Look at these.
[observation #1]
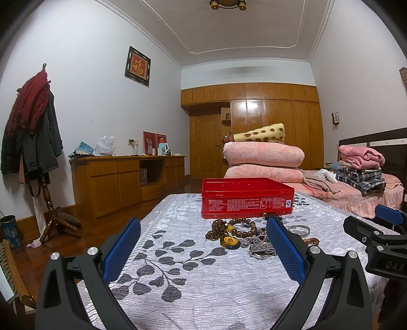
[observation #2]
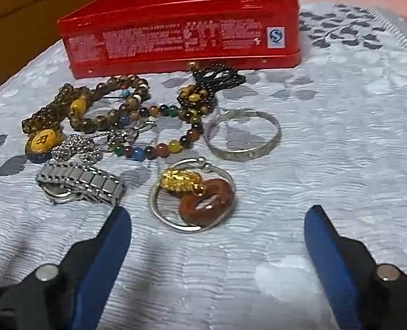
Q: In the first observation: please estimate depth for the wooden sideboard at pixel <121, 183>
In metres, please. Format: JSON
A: {"answer_m": 1.62}
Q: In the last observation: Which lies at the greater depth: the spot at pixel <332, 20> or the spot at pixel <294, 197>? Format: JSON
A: {"answer": "spot at pixel <332, 20>"}
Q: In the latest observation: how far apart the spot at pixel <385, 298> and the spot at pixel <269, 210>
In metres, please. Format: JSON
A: {"answer_m": 0.09}
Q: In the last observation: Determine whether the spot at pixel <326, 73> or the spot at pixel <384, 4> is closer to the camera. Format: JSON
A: {"answer": "spot at pixel <326, 73>"}
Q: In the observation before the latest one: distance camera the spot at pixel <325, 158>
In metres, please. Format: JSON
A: {"answer_m": 2.79}
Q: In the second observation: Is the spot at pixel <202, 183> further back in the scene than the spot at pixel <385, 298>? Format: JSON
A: {"answer": true}
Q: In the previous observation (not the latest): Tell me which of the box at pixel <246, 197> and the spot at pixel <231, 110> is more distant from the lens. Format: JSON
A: {"answer": "spot at pixel <231, 110>"}
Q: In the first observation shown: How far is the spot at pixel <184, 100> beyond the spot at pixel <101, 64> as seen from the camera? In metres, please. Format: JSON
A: {"answer_m": 2.39}
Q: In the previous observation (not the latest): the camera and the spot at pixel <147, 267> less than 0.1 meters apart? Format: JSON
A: {"answer": false}
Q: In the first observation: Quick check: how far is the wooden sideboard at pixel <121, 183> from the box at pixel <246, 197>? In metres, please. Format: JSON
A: {"answer_m": 1.63}
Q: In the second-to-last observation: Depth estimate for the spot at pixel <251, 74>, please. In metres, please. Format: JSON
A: {"answer_m": 3.26}
